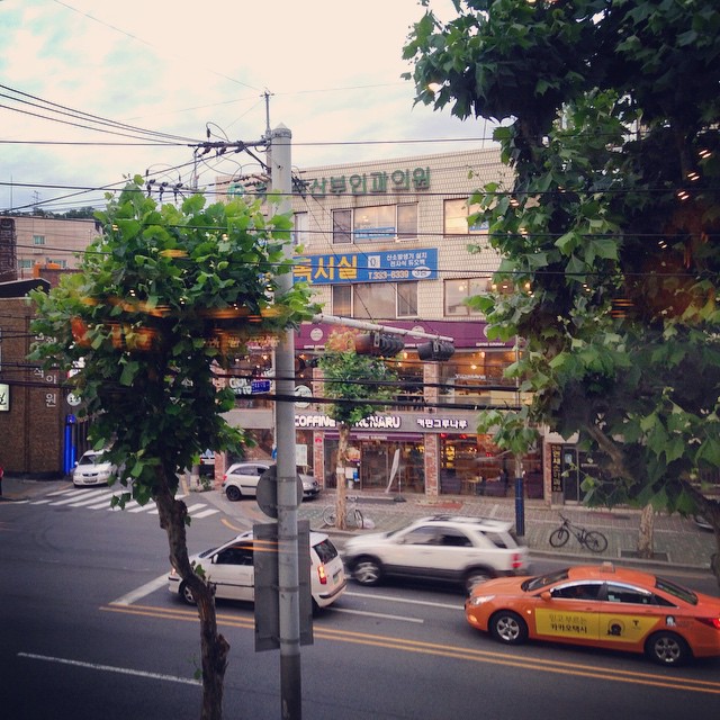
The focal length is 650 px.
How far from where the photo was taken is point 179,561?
280 inches

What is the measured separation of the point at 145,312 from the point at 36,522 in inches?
688

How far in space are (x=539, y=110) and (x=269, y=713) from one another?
8.04m

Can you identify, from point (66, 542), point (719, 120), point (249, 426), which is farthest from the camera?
point (249, 426)

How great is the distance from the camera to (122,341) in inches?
266

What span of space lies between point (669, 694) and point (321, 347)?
1905 centimetres

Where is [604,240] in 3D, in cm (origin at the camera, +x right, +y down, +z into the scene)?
(222, -108, 585)

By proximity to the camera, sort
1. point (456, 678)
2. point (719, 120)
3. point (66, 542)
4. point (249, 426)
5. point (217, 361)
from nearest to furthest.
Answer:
point (719, 120)
point (217, 361)
point (456, 678)
point (66, 542)
point (249, 426)

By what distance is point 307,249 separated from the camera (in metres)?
27.0

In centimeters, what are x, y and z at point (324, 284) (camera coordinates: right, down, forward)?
(-146, -312, 2656)

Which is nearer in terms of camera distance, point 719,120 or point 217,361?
point 719,120

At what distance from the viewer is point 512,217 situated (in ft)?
21.5

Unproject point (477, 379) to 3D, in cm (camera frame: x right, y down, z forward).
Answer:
(438, 73, 2406)

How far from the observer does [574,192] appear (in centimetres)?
638

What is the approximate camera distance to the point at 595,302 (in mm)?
7055

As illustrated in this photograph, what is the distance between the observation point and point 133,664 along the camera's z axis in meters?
9.97

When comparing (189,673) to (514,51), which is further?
(189,673)

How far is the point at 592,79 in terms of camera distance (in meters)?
6.41

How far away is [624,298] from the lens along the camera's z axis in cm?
686

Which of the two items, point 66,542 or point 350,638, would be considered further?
point 66,542

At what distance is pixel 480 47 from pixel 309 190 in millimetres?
21082

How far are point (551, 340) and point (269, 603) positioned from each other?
13.2 feet

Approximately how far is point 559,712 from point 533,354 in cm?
514
